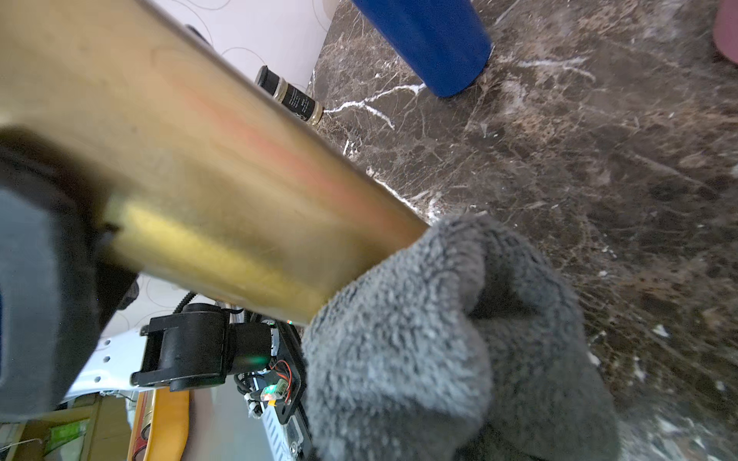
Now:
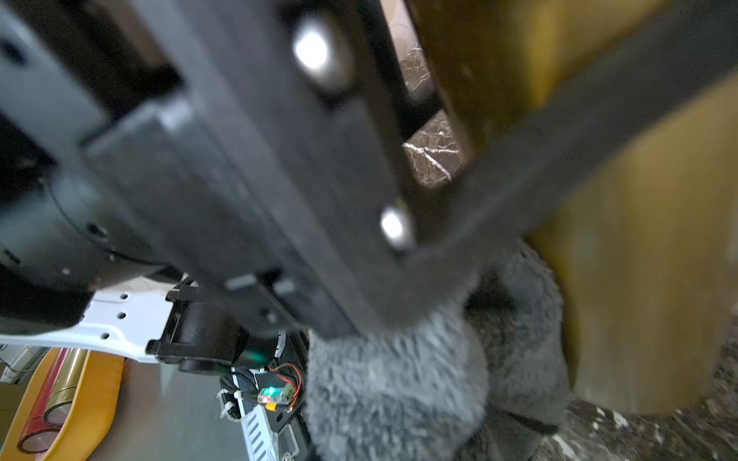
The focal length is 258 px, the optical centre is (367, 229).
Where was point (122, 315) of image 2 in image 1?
[107, 358]
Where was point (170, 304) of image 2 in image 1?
[144, 338]
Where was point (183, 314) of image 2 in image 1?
[159, 343]
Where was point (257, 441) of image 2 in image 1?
[274, 434]
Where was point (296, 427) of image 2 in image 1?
[299, 419]
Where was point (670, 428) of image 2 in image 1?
[656, 358]
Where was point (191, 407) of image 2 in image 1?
[231, 411]
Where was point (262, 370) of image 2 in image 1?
[265, 370]
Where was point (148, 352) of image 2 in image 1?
[132, 383]
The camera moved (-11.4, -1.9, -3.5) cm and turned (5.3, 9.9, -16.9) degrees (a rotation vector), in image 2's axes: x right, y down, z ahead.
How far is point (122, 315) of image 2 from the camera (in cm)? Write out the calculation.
Match in image 1: (107, 358)
Lens distortion: small, but non-square pixels can throw off triangulation
Estimated depth ≈ 24.1 cm
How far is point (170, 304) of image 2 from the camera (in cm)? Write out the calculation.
Match in image 1: (144, 338)
Lens distortion: small
With the camera's turn undone = (144, 338) rotated by (-5.3, -9.9, 16.9) degrees = (6, 297)
Disparity in x = 6 - 170 = -164 px
Pixels from centre = 6 - 367 = -361 px
Depth = (focal length · move right - pixels from centre · move ahead) / disparity = (258 · (-11.4) - (-361) · (-3.5)) / (-164) = (-2941.2 - 1263.5) / (-164) = -4204.7 / (-164) = 25.6 cm
